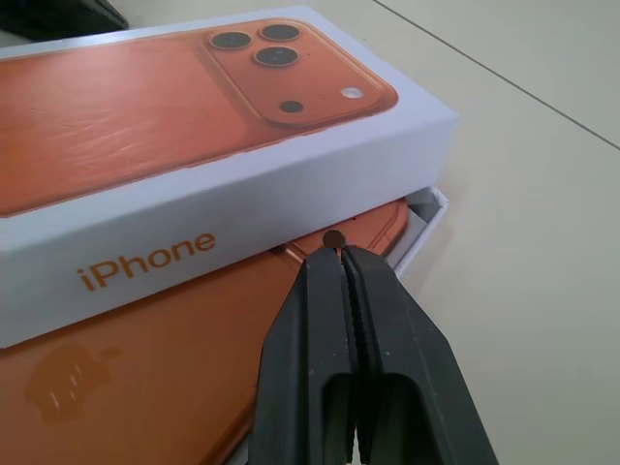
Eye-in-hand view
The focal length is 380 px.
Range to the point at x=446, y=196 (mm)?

146 millimetres

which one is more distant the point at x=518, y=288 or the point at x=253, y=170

the point at x=518, y=288

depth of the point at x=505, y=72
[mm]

211 millimetres

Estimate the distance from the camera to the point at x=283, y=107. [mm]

115 millimetres

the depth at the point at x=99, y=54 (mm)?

130 millimetres

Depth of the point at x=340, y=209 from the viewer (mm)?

117 millimetres

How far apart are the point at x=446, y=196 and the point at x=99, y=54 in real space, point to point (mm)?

134 millimetres

